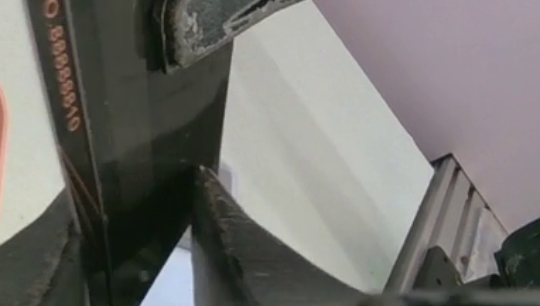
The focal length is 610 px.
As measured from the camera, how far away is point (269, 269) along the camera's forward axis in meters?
0.087

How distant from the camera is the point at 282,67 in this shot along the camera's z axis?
579 millimetres

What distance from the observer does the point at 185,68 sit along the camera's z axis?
12.0 centimetres

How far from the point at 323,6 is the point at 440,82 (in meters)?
0.170

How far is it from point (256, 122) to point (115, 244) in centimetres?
37.9

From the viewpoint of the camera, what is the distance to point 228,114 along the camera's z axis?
468 millimetres

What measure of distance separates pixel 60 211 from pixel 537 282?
431 millimetres

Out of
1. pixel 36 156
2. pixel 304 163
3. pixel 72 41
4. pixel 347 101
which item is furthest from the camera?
pixel 347 101

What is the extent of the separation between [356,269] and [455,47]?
36.6cm

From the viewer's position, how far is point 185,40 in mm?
110

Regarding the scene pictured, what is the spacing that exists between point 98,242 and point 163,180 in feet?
0.080

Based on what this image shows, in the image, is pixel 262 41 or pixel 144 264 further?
pixel 262 41

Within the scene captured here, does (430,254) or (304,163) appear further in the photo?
(430,254)

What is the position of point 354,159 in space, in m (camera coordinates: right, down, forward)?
(0.075, 0.005, 0.596)

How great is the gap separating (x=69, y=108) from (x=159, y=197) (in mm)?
35

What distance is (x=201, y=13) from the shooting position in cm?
11.0

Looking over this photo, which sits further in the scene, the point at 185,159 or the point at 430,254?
the point at 430,254

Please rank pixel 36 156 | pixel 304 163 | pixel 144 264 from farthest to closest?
pixel 304 163, pixel 36 156, pixel 144 264

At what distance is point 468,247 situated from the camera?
27.45 inches

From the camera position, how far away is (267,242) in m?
0.100

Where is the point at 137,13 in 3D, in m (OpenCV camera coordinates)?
(-0.023, -0.024, 0.103)

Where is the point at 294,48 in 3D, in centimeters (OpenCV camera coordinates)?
(2.2, -10.5, 62.0)

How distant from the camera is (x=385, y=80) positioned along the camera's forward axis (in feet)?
2.637
